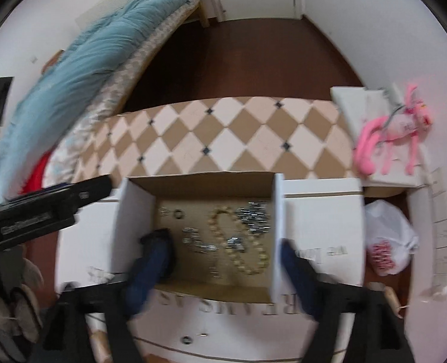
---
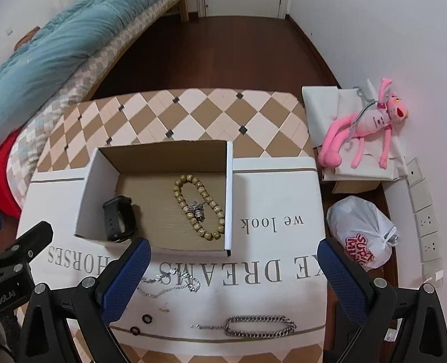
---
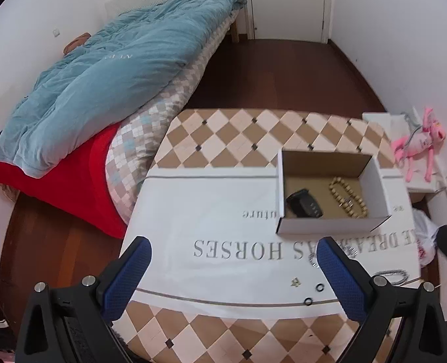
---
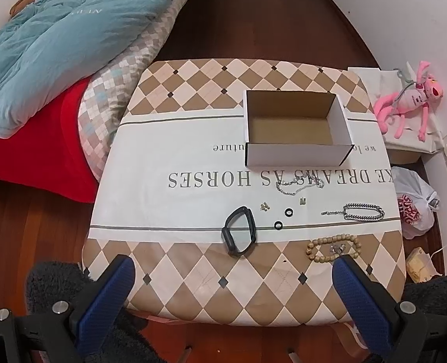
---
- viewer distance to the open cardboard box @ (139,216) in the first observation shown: 224 mm
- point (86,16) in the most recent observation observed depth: 450 mm
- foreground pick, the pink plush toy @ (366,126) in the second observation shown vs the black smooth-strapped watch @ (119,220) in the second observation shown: the black smooth-strapped watch
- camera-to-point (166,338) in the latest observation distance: 662 mm
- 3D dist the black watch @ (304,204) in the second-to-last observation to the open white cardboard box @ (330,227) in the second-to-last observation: 57 mm
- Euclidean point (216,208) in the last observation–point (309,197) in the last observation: 159 mm
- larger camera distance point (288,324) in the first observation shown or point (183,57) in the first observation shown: point (183,57) in the first observation shown
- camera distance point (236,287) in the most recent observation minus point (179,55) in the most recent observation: -948 mm
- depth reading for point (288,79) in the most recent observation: 516 mm
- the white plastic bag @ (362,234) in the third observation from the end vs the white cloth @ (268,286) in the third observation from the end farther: the white plastic bag
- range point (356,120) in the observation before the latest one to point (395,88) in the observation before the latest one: 860 mm
